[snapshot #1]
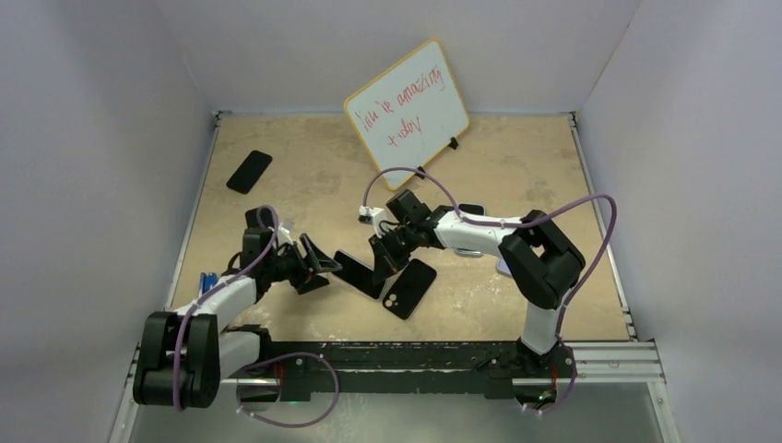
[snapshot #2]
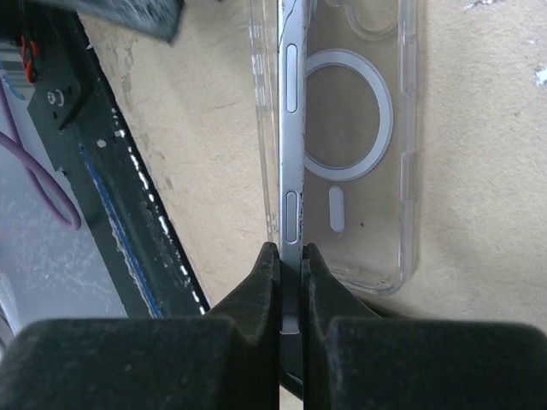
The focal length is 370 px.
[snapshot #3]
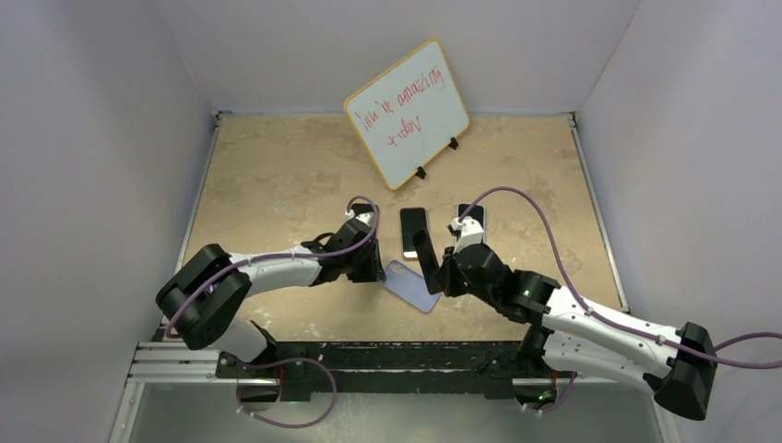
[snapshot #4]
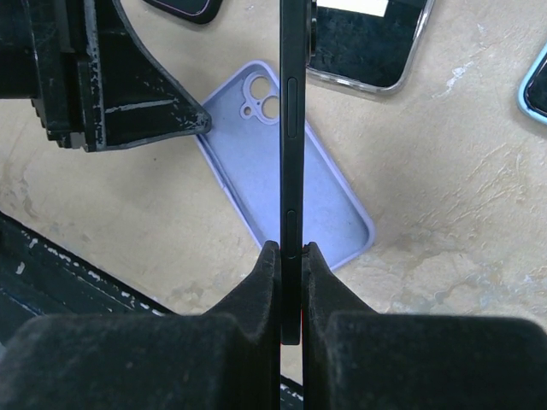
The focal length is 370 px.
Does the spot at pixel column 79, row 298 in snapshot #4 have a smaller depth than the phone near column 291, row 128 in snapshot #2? no
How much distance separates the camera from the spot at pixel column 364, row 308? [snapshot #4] ~8.0 cm
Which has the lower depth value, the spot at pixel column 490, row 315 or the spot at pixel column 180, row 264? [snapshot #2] the spot at pixel column 490, row 315
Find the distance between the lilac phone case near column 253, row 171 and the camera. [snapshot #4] ~27.1 cm
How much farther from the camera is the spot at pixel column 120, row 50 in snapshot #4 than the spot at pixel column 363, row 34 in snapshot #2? 6.4 cm
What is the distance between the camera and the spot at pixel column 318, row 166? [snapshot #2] ~17.5 cm
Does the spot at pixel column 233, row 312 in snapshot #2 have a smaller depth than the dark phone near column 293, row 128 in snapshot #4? yes
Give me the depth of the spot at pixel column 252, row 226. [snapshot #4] ~27.0 cm
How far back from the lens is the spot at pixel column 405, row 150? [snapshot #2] ~14.6 cm
